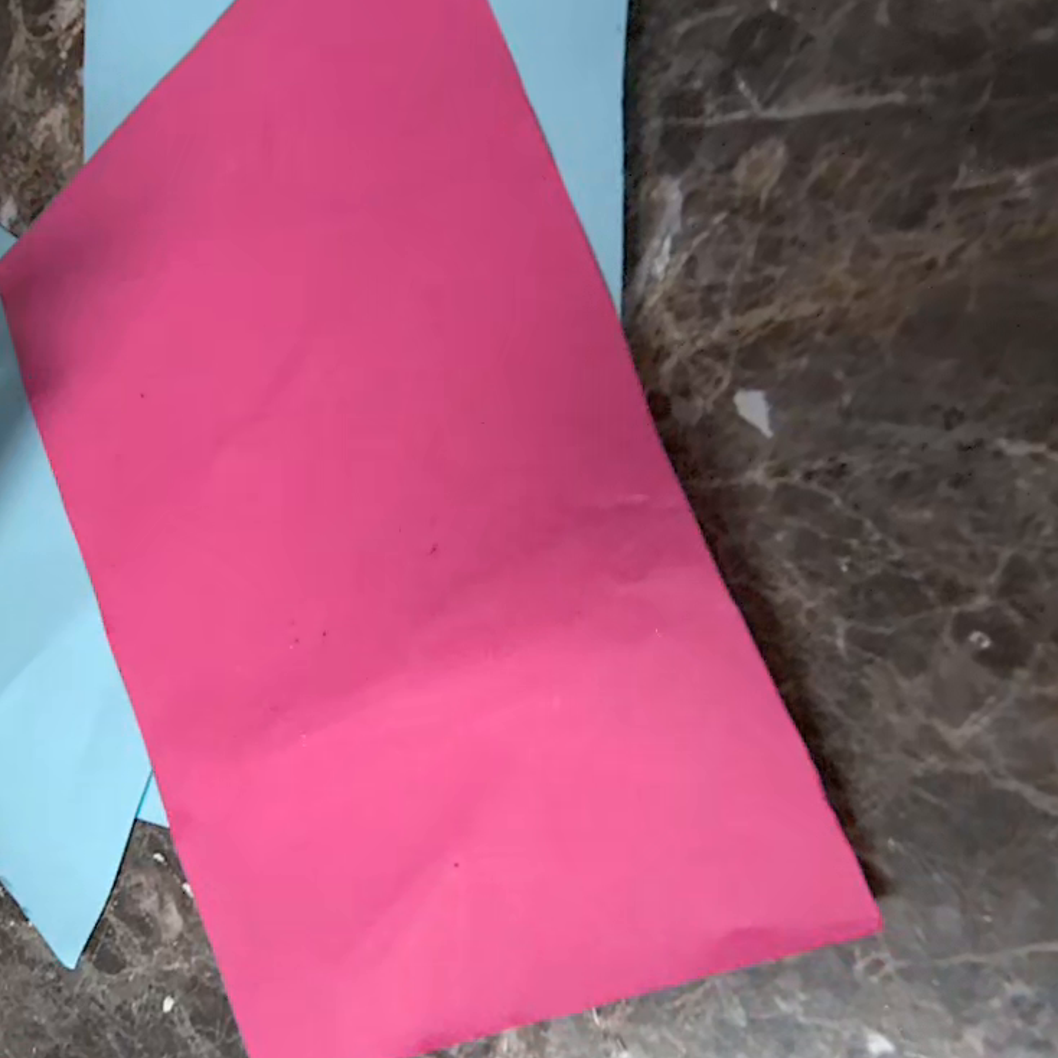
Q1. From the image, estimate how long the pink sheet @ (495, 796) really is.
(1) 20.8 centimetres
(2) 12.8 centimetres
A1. (1)

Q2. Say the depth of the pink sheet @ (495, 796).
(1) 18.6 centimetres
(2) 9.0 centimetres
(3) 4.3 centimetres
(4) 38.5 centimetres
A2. (1)

